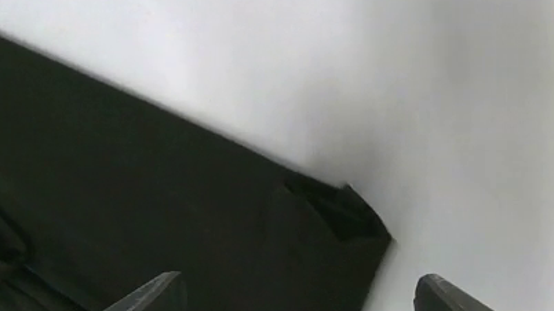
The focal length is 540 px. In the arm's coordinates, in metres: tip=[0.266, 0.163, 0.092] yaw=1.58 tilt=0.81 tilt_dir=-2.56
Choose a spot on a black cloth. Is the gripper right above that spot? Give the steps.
Black cloth: pixel (26, 190)
Spot straight below the gripper: (388, 234)
Error right in the picture ≈ -0.211 m
Error up in the picture ≈ 0.004 m
Picture right, in the arm's axes = (cos(yaw), sin(yaw)) = (cos(1.58), sin(1.58)) = (-0.009, 1.000)
Picture up, in the arm's axes = (-sin(yaw), cos(yaw)) = (-1.000, -0.009)
Move = error right · picture right + error up · picture up = -0.211 · (-0.009, 1.000) + 0.004 · (-1.000, -0.009) = (-0.002, -0.211) m
Goal = tip + move = (0.266, 0.163) + (-0.002, -0.211) = (0.264, -0.048) m
Distance to move = √((-0.002)² + (-0.211)²) = 0.211 m
Lined up (within 0.02 m)? 0.211 ≥ 0.02, so no
